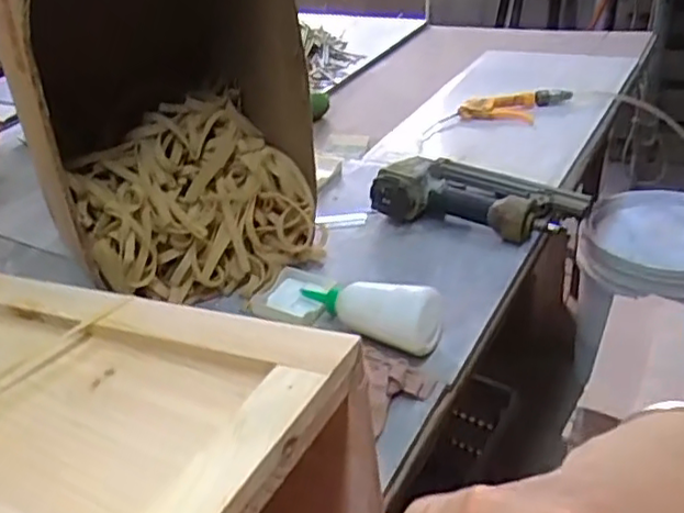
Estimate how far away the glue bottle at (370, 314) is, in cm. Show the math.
Edges: (301, 294), (442, 308)
Real span: about 14.4 cm
Span in pixels = sqrt((442 - 301)^2 + (308 - 294)^2) = 142 px
Focal length: about 690 px
Depth = focal length * real span / span in pixels = 690 * 14.4 / 142 = 70.0 cm
